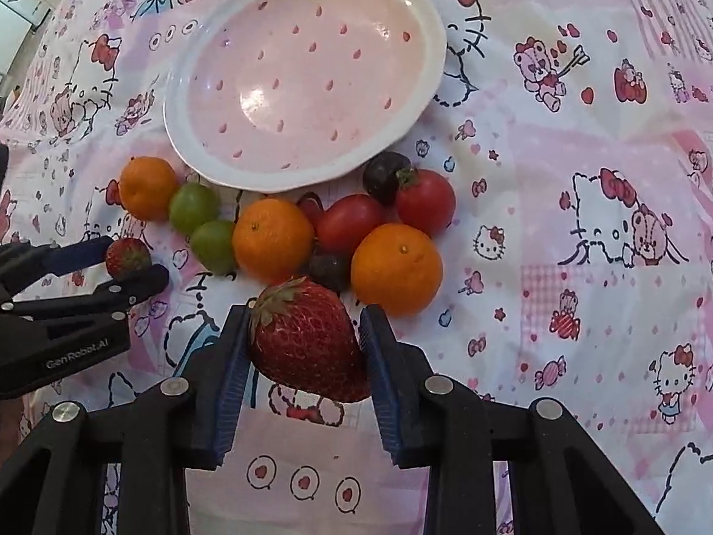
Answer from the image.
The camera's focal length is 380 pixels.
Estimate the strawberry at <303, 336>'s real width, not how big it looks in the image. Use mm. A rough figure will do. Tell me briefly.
The true width of the strawberry at <303, 336> is 30 mm.
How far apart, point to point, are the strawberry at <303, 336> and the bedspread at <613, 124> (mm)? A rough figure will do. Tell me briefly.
Measured point to point, the strawberry at <303, 336> and the bedspread at <613, 124> are 207 mm apart.
